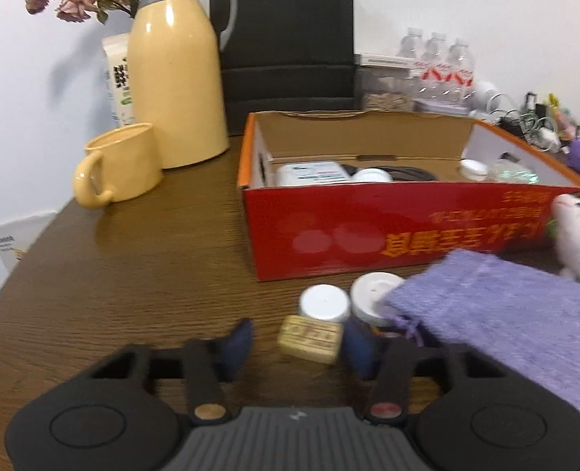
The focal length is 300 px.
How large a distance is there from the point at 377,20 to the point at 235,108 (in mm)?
367

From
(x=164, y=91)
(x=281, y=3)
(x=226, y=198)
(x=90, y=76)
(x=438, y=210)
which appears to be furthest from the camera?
(x=90, y=76)

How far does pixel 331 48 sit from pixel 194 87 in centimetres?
25.3

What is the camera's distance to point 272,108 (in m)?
0.505

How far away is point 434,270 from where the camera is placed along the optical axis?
16.4 cm

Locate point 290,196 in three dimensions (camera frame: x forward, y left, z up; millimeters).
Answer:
(162, 0, 21)

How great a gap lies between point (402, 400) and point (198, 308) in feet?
0.503

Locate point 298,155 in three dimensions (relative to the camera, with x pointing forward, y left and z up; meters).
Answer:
(0.381, -0.011, 0.103)

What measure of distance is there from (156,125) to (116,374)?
14.37 inches

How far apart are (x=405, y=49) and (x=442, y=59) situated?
0.293 feet

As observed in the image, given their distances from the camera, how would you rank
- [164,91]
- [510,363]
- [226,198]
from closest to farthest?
[510,363] < [226,198] < [164,91]

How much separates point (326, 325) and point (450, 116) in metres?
0.364

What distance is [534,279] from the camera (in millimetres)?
125

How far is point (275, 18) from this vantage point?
419 millimetres

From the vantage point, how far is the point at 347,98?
1.630ft

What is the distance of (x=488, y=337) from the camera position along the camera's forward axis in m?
0.110

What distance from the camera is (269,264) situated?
0.628ft

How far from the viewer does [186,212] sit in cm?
29.1

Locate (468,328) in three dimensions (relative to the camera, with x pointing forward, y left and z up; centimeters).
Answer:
(11.8, -8.4, -4.3)

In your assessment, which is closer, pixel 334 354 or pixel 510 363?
pixel 510 363

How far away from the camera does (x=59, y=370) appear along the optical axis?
0.139m

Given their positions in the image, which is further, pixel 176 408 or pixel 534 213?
pixel 534 213

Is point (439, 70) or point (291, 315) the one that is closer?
point (291, 315)
